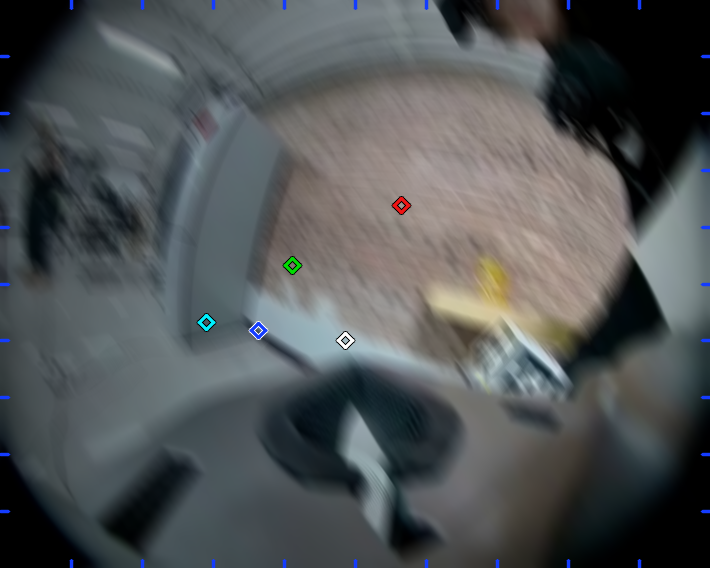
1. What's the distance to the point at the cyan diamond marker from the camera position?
33.9 inches
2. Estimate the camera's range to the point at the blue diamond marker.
45.3 inches
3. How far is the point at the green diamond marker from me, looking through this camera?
42.9 inches
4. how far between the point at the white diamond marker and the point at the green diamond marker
23.9 inches
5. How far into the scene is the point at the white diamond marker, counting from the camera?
37.3 inches
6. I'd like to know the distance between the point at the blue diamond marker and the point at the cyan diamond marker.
14.8 inches
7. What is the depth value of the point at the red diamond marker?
32.6 inches
